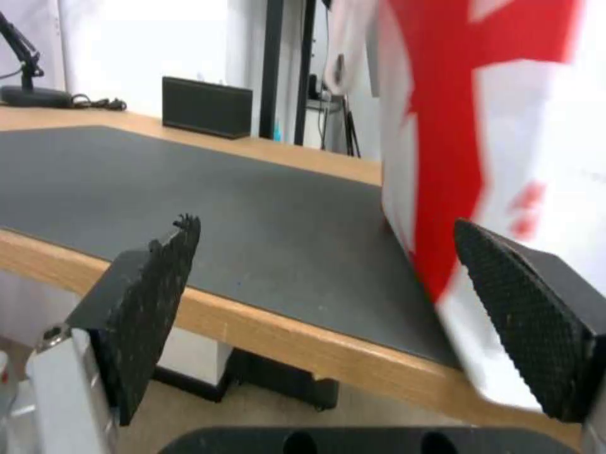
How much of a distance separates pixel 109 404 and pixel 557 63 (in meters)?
0.20

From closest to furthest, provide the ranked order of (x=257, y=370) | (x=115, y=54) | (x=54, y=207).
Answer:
(x=54, y=207)
(x=115, y=54)
(x=257, y=370)

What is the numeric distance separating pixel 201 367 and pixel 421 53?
3.701 ft

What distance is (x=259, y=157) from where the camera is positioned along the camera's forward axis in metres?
0.65

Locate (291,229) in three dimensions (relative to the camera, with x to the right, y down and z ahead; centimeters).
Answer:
(-1.5, 0.2, 36.4)

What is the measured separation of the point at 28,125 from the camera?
61.3 centimetres

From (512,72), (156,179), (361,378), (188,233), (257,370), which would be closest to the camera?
(188,233)

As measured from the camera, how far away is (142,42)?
90.3 centimetres

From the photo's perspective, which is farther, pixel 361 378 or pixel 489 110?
pixel 361 378

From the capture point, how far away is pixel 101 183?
0.40 meters

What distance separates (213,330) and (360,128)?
2.89m

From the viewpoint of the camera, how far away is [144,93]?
93.6 centimetres

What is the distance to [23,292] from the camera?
1.18 m

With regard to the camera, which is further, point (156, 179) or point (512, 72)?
point (156, 179)

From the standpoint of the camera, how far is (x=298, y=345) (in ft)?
0.75

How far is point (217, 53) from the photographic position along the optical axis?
2.843ft

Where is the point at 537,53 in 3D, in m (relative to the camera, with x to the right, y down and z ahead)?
(0.115, -0.064, 0.150)

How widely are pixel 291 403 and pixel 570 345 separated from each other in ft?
4.01

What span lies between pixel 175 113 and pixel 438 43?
29.01 inches

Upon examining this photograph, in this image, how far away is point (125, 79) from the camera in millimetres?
939

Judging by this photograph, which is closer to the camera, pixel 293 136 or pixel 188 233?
pixel 188 233

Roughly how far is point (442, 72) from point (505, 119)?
0.05m

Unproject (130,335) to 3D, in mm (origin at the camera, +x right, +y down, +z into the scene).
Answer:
(-45, 21, 80)
